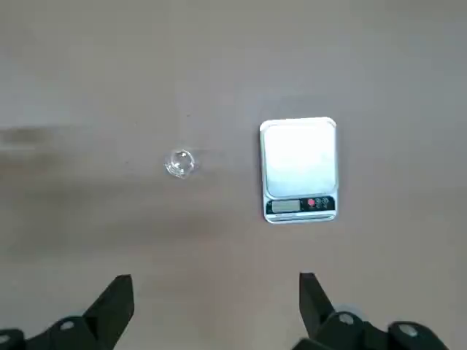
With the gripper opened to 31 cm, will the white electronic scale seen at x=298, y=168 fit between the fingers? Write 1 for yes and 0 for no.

1

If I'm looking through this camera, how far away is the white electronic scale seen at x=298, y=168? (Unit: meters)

about 0.537 m

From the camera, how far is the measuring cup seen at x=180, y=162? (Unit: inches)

about 22.3 in

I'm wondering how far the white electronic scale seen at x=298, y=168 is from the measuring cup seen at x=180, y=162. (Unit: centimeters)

about 23.2 cm

